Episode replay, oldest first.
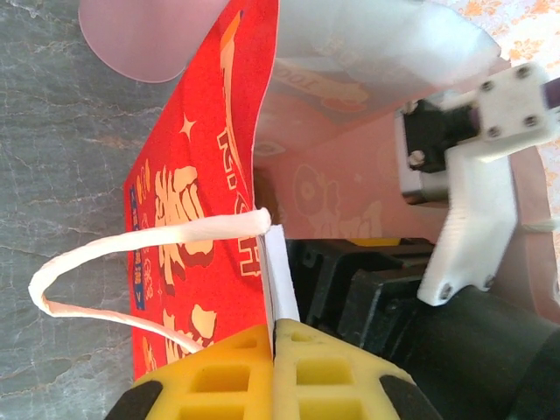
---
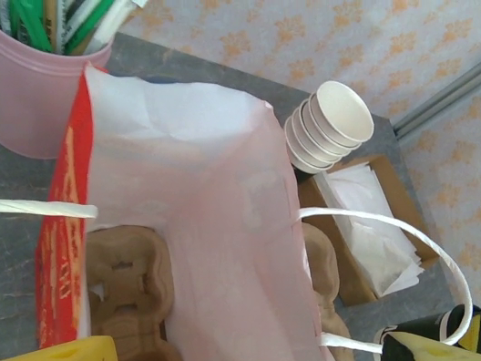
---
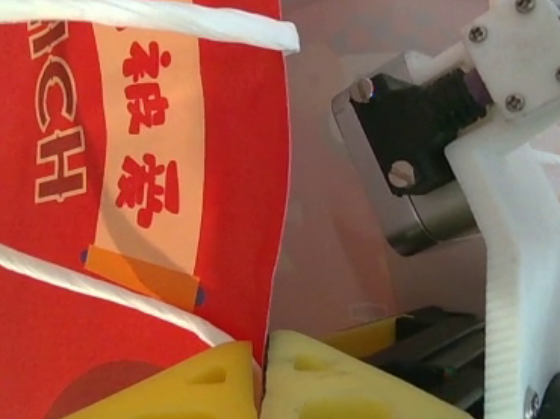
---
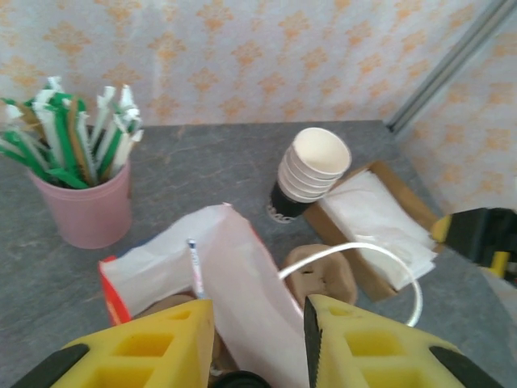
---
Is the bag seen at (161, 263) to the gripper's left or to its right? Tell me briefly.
Looks like left.

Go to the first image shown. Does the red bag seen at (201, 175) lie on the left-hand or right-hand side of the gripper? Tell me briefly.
Left, as far as I can tell.

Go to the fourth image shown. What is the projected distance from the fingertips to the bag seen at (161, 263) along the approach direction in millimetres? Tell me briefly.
Estimated 149 millimeters.

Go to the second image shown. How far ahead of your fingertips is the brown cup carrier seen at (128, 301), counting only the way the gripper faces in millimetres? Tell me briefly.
227 millimeters or so.

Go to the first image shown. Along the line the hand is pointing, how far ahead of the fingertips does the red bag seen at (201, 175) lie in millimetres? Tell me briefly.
55 millimeters from the fingertips.

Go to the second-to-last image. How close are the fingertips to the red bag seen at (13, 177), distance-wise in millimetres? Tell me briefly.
Around 82 millimeters, I'd say.

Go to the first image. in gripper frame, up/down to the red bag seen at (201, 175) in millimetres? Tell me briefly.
Target offset 27 millimeters up.

